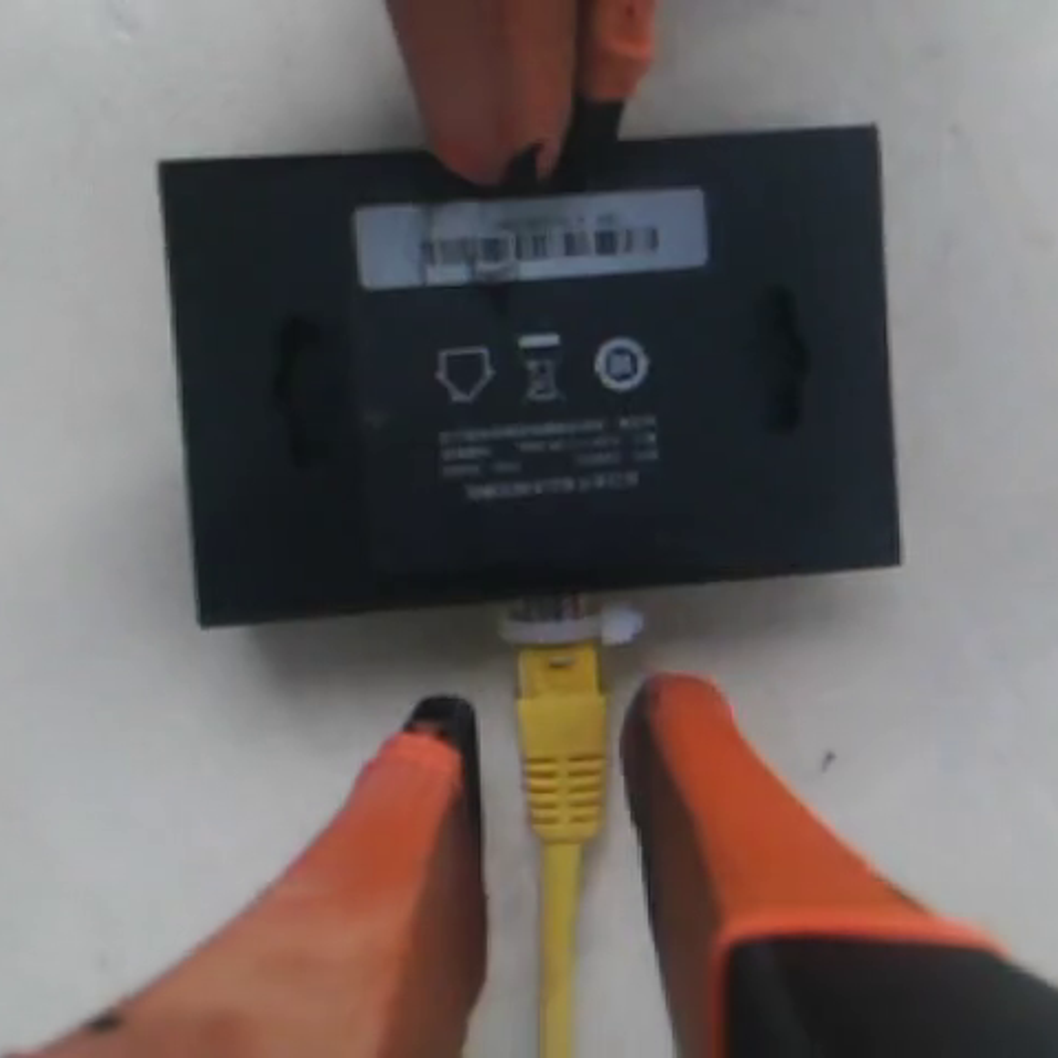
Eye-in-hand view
[request] please estimate depth for the white label @ (569, 236)
No need to be exact.
[reply] 13cm.
[request] What's the biggest dimension of the white label @ (569, 236)? No need to be exact.
[reply] 4cm.
